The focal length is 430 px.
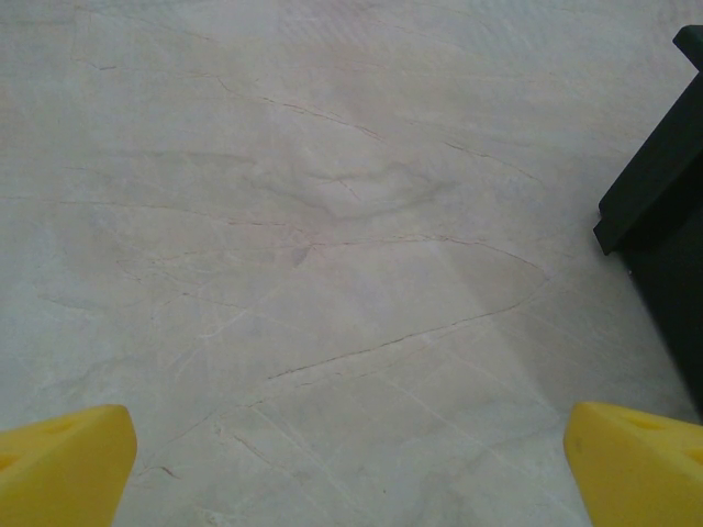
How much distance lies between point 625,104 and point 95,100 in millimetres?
302

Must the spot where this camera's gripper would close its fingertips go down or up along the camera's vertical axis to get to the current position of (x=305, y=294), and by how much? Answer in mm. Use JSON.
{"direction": "up", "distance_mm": 24}

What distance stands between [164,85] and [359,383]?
201 mm

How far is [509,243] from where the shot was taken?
0.187 m

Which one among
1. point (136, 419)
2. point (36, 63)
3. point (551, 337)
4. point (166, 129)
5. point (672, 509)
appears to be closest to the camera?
point (672, 509)

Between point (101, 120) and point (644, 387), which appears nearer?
point (644, 387)

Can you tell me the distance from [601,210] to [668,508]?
0.512 feet

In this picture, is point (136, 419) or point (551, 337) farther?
point (551, 337)

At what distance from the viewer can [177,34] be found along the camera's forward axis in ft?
0.897

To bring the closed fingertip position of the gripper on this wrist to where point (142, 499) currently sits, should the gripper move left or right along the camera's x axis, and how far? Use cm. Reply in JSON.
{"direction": "left", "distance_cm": 6.0}

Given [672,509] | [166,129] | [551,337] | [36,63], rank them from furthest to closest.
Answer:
1. [36,63]
2. [166,129]
3. [551,337]
4. [672,509]

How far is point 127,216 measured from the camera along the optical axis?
18.5cm

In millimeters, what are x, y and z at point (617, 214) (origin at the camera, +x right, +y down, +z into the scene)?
(110, -20, 172)

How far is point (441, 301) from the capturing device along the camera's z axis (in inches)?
6.61

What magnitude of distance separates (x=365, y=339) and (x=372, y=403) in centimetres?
2.3

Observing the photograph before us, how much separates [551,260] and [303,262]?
105mm

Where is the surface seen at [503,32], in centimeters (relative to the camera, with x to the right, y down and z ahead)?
(11.0, -16.2, 29.7)

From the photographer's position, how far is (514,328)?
16.3 centimetres

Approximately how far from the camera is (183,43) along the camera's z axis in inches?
10.53

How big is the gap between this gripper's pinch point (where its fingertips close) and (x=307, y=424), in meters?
0.051

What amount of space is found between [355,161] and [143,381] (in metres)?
0.134

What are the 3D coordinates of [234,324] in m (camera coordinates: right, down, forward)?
(-0.041, 0.022, 0.158)

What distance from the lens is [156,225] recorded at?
183 mm

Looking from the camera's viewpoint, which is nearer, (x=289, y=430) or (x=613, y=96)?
(x=289, y=430)

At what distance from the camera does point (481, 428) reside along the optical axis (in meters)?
0.141

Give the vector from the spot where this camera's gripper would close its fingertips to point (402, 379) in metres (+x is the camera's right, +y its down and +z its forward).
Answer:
(0.019, 0.004, 0.056)

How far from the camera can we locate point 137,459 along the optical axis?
130mm
